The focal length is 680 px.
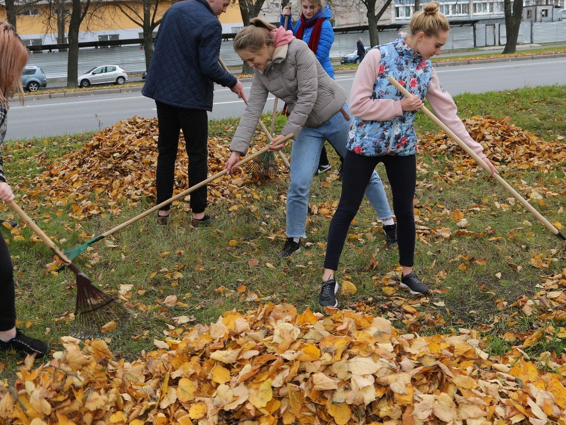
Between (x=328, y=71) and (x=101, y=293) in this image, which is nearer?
(x=101, y=293)

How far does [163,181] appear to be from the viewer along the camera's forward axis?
5.40 metres

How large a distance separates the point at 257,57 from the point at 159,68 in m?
1.04

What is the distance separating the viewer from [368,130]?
3.92m

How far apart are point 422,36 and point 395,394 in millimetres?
2100

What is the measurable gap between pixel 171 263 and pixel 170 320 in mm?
855

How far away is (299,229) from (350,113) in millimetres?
1171

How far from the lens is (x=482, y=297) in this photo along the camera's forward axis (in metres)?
4.29

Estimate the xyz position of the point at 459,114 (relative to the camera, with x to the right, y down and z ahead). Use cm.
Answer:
(238, -133, 936)

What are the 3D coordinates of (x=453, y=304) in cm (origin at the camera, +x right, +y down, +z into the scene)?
(104, 56, 423)

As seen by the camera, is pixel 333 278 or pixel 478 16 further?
pixel 478 16

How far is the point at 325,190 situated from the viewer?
6420mm

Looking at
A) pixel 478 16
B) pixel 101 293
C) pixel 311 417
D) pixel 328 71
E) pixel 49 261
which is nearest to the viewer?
pixel 311 417

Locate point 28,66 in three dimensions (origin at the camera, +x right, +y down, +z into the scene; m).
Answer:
(-12.66, -7.26, 33.00)

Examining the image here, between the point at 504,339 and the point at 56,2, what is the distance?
984 inches

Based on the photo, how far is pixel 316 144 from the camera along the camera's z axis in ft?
15.6

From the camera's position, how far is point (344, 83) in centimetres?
1883

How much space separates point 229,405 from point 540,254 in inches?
119

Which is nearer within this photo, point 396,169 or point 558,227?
point 396,169

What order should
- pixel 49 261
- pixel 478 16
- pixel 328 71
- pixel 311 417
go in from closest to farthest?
pixel 311 417 → pixel 49 261 → pixel 328 71 → pixel 478 16

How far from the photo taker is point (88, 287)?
12.0 ft

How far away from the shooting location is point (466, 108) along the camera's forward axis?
391 inches

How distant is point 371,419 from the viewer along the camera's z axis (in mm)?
2563
